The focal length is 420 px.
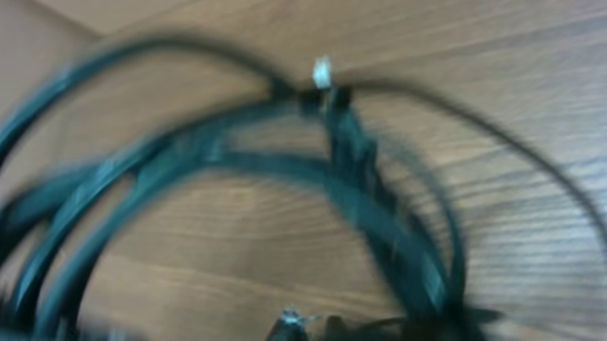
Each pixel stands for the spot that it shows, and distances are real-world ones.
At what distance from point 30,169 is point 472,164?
2.379 ft

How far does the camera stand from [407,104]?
0.361 m

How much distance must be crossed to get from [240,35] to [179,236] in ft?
0.844

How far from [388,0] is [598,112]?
0.702 ft

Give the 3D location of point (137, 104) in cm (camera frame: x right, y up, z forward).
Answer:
(-24.8, 9.8, 63.6)

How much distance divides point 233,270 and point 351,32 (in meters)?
0.270

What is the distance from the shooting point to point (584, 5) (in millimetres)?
294

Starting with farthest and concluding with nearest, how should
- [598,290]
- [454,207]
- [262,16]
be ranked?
[262,16] > [454,207] > [598,290]

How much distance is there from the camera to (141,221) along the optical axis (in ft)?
1.815

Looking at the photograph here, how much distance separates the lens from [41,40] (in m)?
0.746

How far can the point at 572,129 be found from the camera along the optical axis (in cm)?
27.8

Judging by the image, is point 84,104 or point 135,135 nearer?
point 135,135

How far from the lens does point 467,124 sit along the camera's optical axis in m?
0.324

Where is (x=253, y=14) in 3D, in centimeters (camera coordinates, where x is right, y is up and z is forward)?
(-6.1, 19.1, 52.2)

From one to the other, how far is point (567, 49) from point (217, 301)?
386mm

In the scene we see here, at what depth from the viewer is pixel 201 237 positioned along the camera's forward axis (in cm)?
47.5

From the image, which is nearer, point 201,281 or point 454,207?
point 454,207

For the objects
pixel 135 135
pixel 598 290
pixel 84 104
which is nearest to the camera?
pixel 598 290

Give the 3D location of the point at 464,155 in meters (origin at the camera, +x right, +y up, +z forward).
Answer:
(0.125, 0.012, 0.319)

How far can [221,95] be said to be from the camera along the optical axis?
0.519 metres

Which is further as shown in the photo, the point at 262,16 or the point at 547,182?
the point at 262,16

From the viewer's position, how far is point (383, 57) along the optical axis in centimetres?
38.9

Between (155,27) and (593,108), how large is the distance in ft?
1.980
